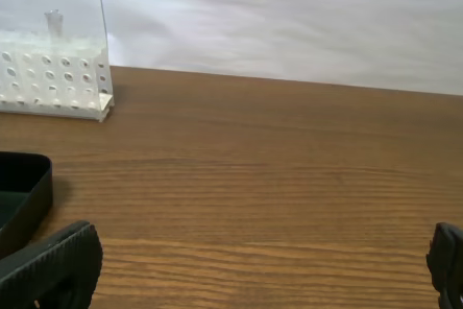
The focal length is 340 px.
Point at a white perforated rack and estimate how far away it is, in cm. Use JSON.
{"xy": [13, 73], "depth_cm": 40.9}
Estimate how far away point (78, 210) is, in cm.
31.8
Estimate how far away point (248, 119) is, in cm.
49.8
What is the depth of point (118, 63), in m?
0.60
